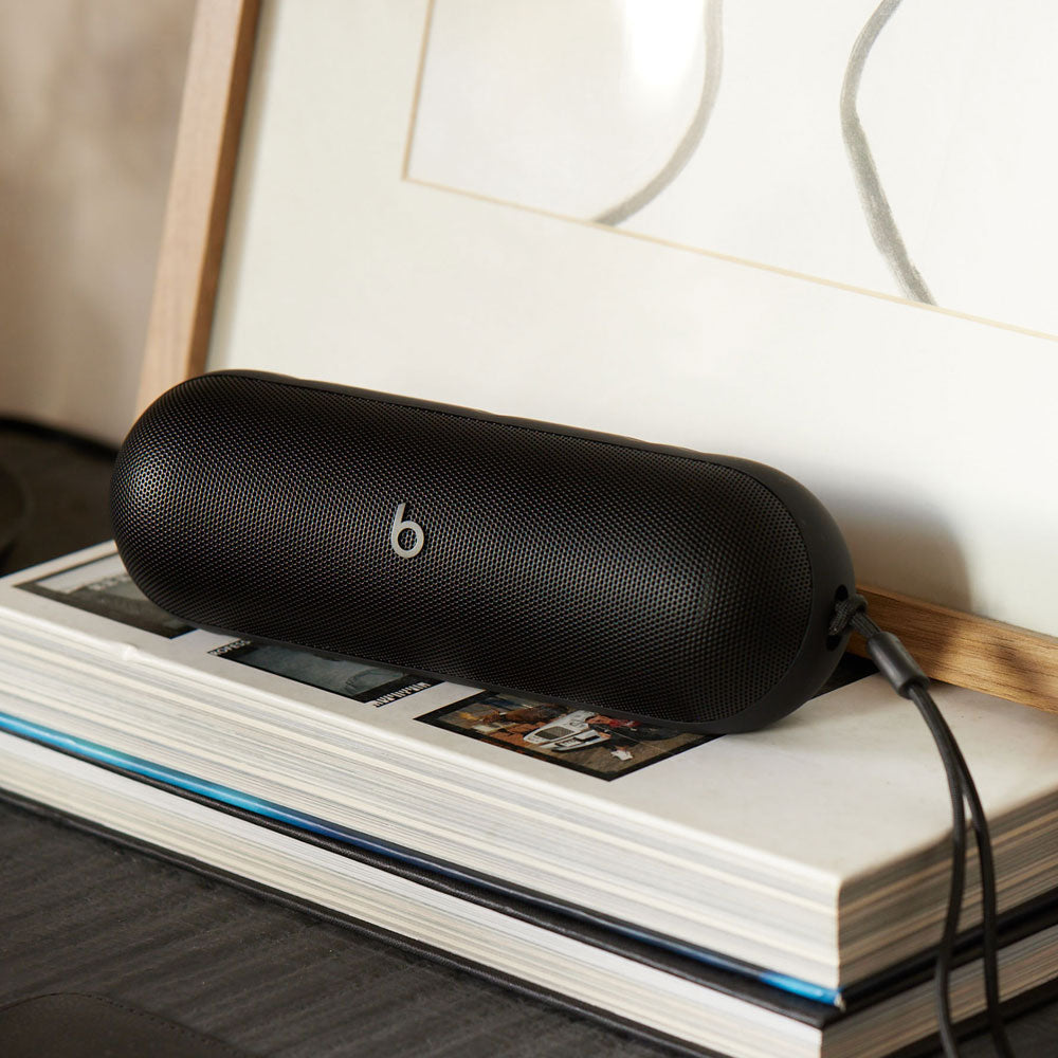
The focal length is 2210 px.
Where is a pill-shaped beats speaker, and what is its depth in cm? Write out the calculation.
Pixel: (481, 551)
Edges: (116, 477), (825, 615)
Size in the image = √((825 - 116)² + (615 - 477)²) = 722 px
Physical size ≈ 20.3 cm
Depth = focal length · physical size / size in the image = 2210 · 20.3 / 722 = 62.1 cm
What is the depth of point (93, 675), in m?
0.65
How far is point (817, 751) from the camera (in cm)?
60.6
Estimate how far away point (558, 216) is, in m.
0.71
